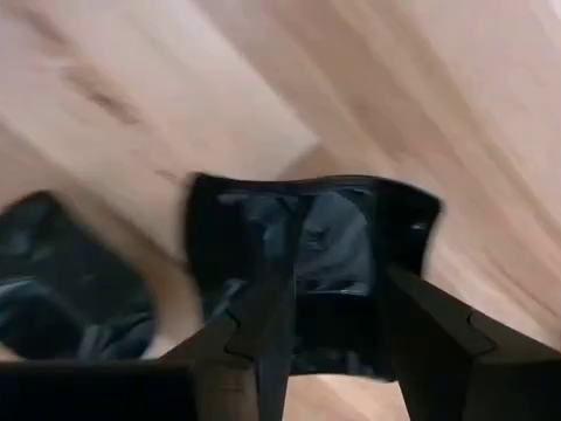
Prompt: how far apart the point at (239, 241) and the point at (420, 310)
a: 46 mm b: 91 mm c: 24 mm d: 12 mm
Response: b: 91 mm

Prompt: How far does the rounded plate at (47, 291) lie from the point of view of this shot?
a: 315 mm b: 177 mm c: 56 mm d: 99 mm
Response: b: 177 mm

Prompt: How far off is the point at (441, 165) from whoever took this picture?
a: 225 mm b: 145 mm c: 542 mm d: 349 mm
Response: b: 145 mm

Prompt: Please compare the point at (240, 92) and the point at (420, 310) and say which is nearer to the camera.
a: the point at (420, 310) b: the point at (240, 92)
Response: a: the point at (420, 310)

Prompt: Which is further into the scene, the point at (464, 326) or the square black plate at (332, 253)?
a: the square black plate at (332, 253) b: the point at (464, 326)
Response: a: the square black plate at (332, 253)

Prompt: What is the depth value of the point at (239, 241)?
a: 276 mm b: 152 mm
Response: b: 152 mm

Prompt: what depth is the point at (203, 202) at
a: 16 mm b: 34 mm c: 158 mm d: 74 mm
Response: c: 158 mm

